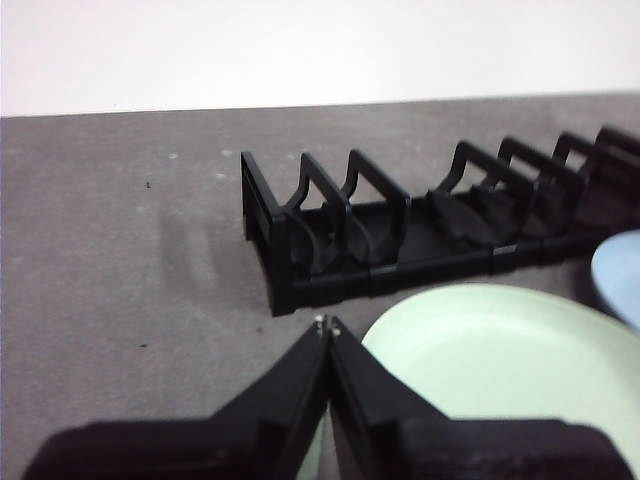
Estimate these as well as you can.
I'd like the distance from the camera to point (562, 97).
91 cm, roughly.

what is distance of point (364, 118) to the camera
About 73 cm.

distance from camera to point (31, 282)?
Around 34 cm.

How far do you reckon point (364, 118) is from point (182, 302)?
About 50 cm apart.

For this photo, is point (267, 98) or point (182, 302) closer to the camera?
Point (182, 302) is the nearer one.

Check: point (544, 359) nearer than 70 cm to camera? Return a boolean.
True

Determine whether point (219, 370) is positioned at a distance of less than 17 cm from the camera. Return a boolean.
False

